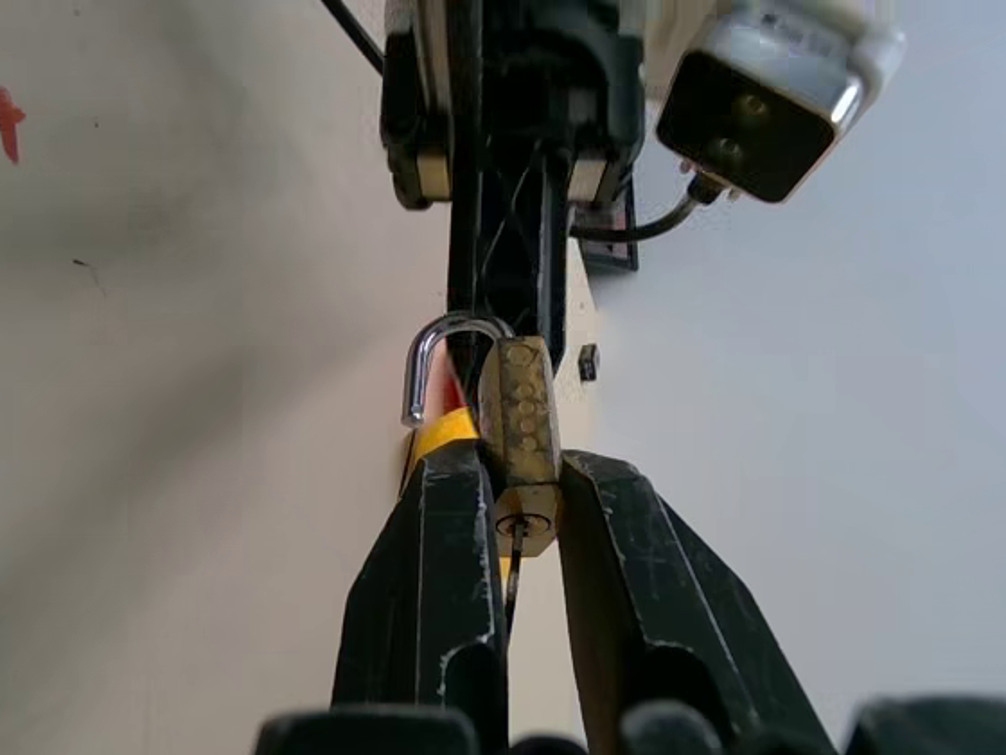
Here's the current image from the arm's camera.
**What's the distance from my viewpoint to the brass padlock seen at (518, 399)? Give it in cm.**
around 10.9 cm

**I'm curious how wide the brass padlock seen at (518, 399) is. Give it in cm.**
around 1.0 cm

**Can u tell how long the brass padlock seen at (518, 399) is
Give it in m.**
around 0.036 m

